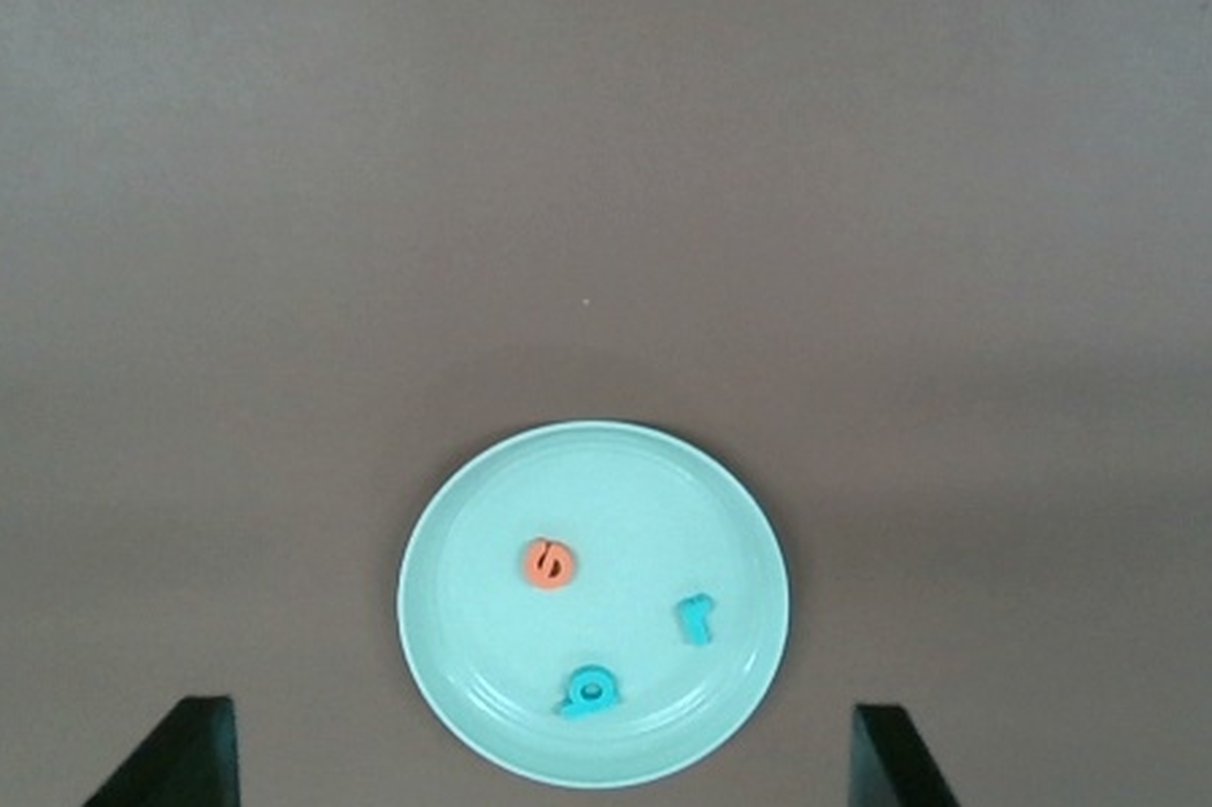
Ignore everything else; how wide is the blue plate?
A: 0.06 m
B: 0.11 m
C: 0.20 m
C
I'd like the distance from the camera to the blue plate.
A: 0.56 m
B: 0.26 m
A
